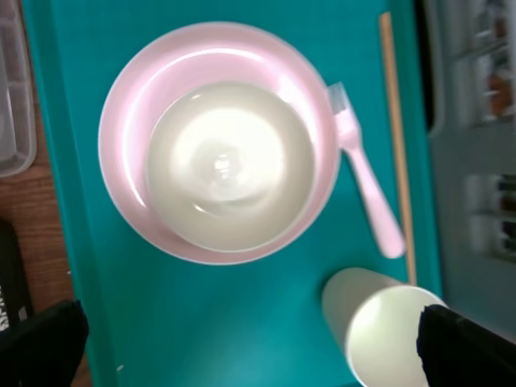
In the pointing direction, the distance still to close between the jaws and the cup near 385,366 is 9.4 centimetres.
The cup near 385,366 is positioned to the gripper's right.
Seen from the hand camera, aiming at the cup near 385,366 calls for a shift down.
